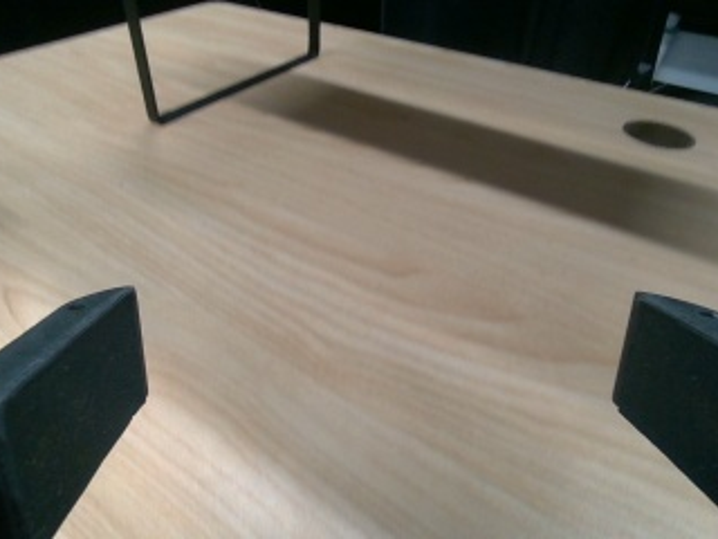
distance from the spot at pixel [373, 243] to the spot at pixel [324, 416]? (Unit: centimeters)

roughly 8.6 centimeters

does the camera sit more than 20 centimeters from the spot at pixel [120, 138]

yes

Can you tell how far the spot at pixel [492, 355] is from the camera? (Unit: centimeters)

roughly 16.8 centimeters

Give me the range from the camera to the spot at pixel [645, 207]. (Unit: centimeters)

roughly 23.9 centimeters

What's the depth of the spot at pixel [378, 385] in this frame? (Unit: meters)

roughly 0.157 meters

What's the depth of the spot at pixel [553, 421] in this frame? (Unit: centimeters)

roughly 15.0 centimeters

